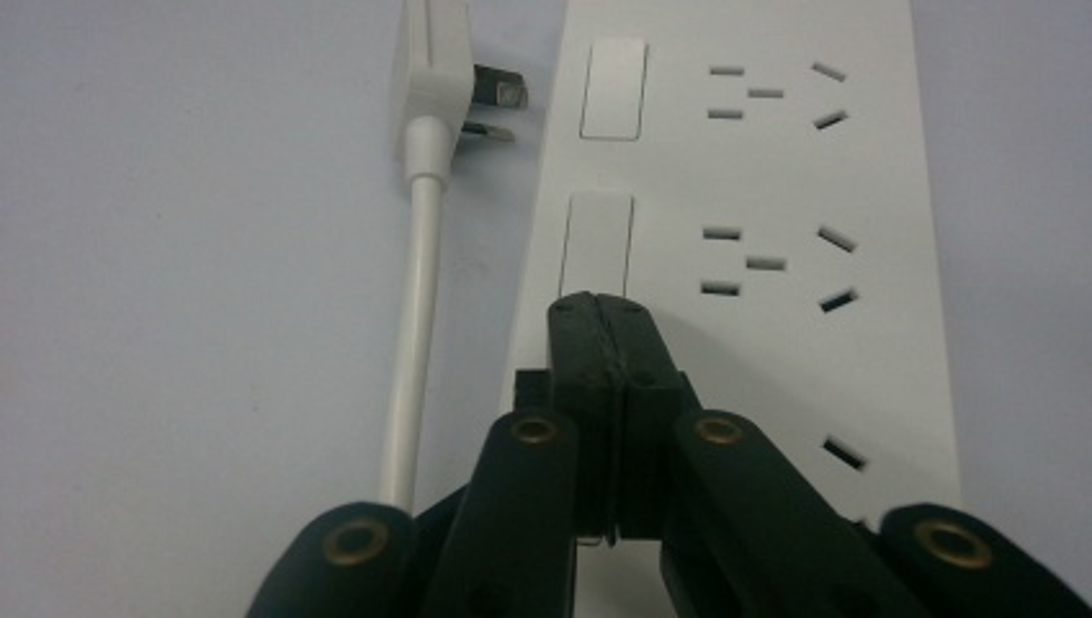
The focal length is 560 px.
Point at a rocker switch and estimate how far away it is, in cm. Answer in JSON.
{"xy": [596, 243], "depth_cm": 12.2}
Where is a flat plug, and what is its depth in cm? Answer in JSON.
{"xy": [439, 70], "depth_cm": 13.2}
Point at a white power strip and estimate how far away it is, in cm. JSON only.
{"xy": [761, 243], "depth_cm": 11.7}
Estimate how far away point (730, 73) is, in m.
0.134
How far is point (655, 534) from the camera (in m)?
0.077
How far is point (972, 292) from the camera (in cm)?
13.3
